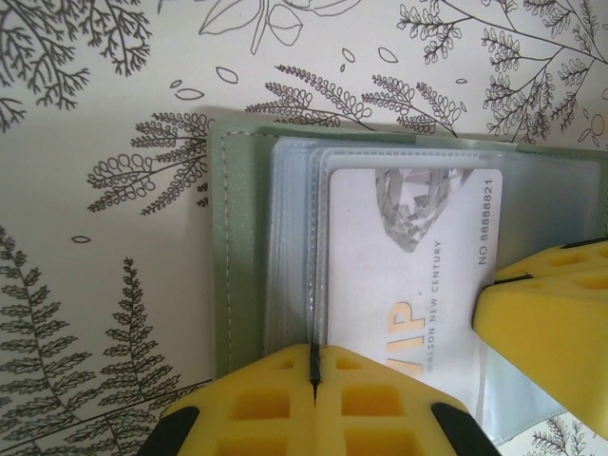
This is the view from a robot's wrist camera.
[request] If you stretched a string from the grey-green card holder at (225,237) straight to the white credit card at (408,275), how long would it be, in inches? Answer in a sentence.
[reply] The real-world distance between the grey-green card holder at (225,237) and the white credit card at (408,275) is approximately 2.0 inches.
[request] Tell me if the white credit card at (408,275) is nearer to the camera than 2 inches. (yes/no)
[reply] No
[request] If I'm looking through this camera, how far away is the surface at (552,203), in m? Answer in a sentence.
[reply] Along the camera's viewing axis, the surface at (552,203) is 0.134 meters out.
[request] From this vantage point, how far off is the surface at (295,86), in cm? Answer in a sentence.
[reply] The surface at (295,86) has a depth from the camera of 9.5 centimeters.
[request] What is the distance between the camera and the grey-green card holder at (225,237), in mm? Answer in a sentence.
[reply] The camera is separated from the grey-green card holder at (225,237) by 88 millimeters.
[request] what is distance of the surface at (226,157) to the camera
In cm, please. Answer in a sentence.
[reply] Relative to the camera, the surface at (226,157) sits at a depth of 8.7 centimeters.
